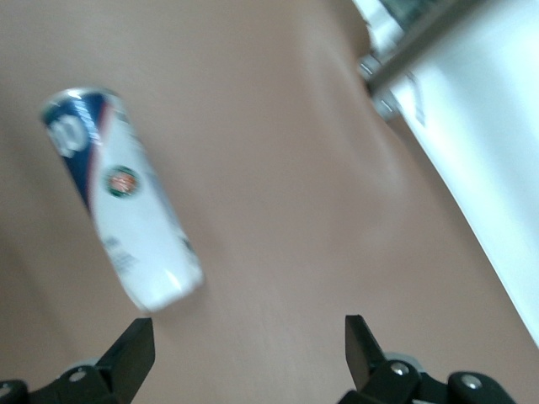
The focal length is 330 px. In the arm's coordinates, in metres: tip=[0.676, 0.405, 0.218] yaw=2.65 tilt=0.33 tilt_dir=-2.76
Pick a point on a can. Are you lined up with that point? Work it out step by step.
Can: at (114, 187)
Going straight down, the gripper lands at: (220, 282)
Gap right in the image ≈ -0.097 m
Gap up in the image ≈ 0.093 m
Image right, in the arm's axes = (cos(yaw), sin(yaw)) = (cos(2.65), sin(2.65)) = (-0.882, 0.472)
Image up, in the arm's axes = (-sin(yaw), cos(yaw)) = (-0.472, -0.882)
Move = gap right * image right + gap up * image up = -0.097 * (-0.882, 0.472) + 0.093 * (-0.472, -0.882) = (0.042, -0.128) m
Target = tip + move = (0.676, 0.405) + (0.042, -0.128) = (0.718, 0.277) m
Distance to move = sqrt(0.042^2 + (-0.128)^2) = 0.135 m
Lined up (within 0.02 m)? 0.135 >= 0.02, so no
